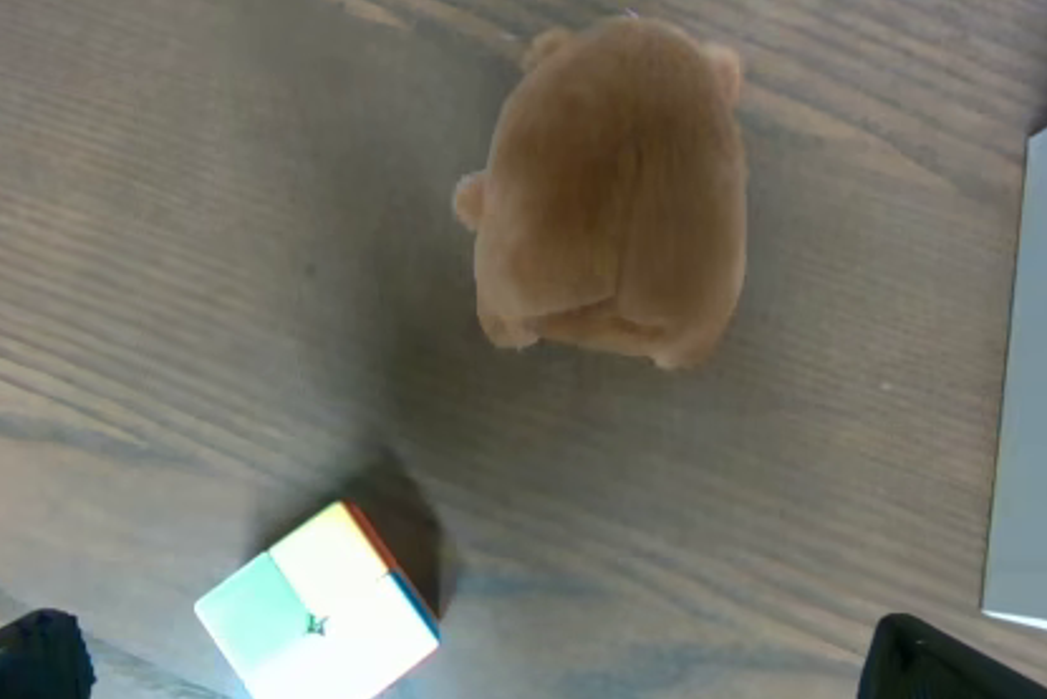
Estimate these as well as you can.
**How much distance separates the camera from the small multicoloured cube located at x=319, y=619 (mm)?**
224

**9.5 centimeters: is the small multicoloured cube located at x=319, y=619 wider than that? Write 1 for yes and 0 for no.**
0

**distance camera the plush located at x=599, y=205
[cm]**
22.7

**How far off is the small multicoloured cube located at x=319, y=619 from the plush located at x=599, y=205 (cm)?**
13.7

